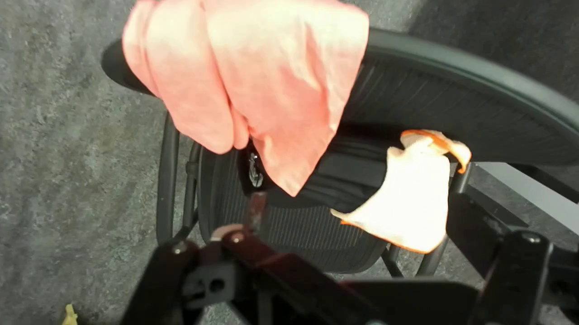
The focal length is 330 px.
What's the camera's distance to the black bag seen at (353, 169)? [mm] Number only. 405
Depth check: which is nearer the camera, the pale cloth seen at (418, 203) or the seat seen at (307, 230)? pale cloth
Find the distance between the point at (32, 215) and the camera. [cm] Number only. 147.3
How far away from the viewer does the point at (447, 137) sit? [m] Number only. 0.406
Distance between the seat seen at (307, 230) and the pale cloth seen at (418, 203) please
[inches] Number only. 21.2
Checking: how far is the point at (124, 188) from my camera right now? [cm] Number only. 140.5
